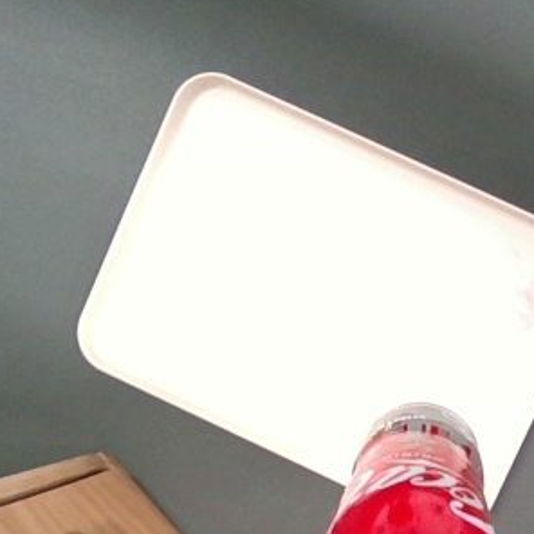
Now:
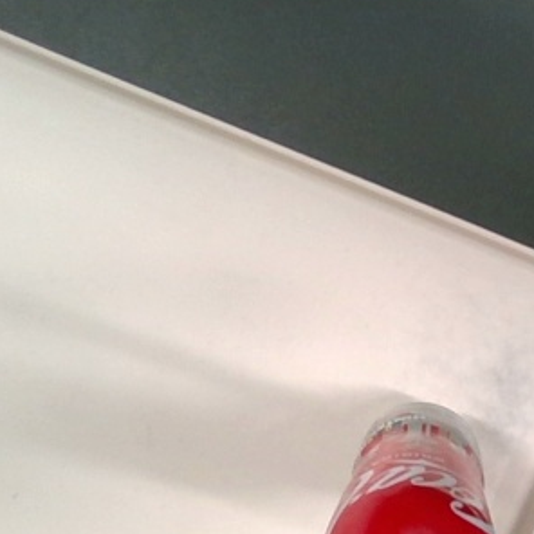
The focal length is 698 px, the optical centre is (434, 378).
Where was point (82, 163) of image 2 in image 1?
[300, 166]
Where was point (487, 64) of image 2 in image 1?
[528, 122]
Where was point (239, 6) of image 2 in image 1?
[394, 86]
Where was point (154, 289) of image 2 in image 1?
[334, 237]
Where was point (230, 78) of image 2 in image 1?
[386, 124]
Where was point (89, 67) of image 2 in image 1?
[310, 115]
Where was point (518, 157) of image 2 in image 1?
out of view
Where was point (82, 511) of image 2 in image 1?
[280, 365]
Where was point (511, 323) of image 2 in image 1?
out of view
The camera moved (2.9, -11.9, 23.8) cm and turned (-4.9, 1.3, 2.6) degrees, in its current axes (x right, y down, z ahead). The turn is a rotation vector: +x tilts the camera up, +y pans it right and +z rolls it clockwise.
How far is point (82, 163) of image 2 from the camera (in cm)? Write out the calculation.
In image 1: (300, 166)
Lens distortion: small
With the camera's turn undone = (300, 166) rotated by (4.9, -1.3, -2.6) degrees = (268, 105)
Parallax in x = 268 - 82 = 186 px
Pixels from centre = 268 - 434 = -166 px
Depth = (focal length * move right - pixels from centre * move ahead) / parallax = (698 * 2.9 - (-166) * 23.8) / 186 = (2024.2 - (-3950.8)) / 186 = 5975 / 186 = 32.1 cm
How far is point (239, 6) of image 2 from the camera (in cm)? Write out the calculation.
In image 1: (394, 86)
Lens distortion: small
With the camera's turn undone = (394, 86) rotated by (4.9, -1.3, -2.6) degrees = (361, 15)
Parallax in x = 361 - 239 = 122 px
Pixels from centre = 361 - 434 = -73 px
Depth = (focal length * move right - pixels from centre * move ahead) / parallax = (698 * 2.9 - (-73) * 23.8) / 122 = (2024.2 - (-1737.4)) / 122 = 3761.6 / 122 = 30.8 cm
